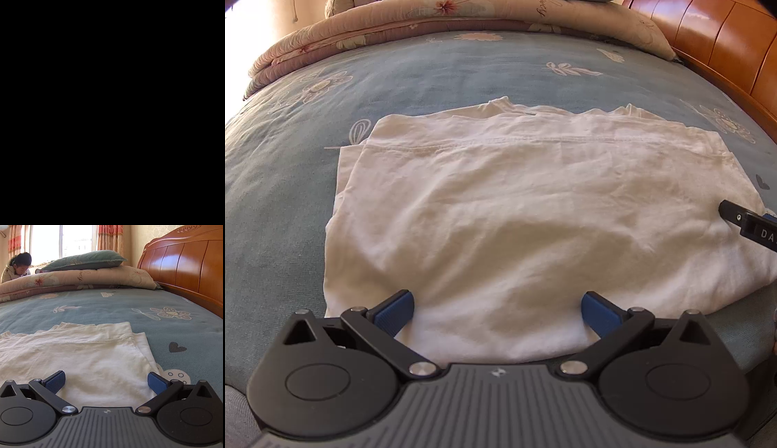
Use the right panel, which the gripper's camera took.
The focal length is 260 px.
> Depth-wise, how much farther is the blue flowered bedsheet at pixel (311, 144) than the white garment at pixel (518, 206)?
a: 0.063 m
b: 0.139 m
a
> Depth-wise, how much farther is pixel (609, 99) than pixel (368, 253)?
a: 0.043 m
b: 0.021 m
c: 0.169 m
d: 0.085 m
c
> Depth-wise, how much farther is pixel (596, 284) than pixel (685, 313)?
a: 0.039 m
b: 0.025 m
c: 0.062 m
c
